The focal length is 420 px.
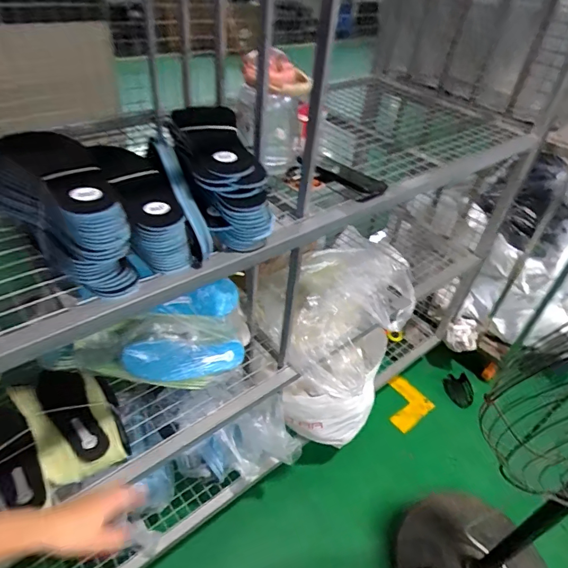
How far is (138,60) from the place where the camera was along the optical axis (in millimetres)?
925

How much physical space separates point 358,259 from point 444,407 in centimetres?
91.0

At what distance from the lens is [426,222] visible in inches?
55.01

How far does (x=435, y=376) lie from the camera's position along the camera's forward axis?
5.223ft

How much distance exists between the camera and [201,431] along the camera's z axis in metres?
0.764

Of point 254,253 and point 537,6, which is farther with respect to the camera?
point 537,6

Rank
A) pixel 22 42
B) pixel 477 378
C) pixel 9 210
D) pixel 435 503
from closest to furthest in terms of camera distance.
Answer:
pixel 9 210 → pixel 22 42 → pixel 435 503 → pixel 477 378

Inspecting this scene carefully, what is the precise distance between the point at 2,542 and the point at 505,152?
107.3cm

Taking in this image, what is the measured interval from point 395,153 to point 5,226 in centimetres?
70.6

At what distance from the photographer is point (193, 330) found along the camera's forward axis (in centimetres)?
73.2

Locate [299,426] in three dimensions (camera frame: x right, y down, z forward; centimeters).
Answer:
(4.0, 36.8, 109.1)

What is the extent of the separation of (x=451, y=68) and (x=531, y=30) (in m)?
0.216

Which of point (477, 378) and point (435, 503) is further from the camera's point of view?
point (477, 378)

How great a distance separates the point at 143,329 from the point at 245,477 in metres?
0.484

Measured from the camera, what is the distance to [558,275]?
51.48 inches

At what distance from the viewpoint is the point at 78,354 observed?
70.8 centimetres

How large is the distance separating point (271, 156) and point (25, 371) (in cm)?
55.2

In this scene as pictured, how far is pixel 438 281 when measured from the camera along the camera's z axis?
116.3 cm

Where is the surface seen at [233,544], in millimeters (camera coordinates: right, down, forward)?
(-133, 683, 1112)

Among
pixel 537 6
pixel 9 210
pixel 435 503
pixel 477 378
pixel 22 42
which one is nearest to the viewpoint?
pixel 9 210

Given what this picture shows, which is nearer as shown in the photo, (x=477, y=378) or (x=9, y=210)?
(x=9, y=210)

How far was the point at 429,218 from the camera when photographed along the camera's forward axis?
140.6 centimetres

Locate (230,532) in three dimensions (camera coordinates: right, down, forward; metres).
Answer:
(-0.142, 0.664, 1.132)
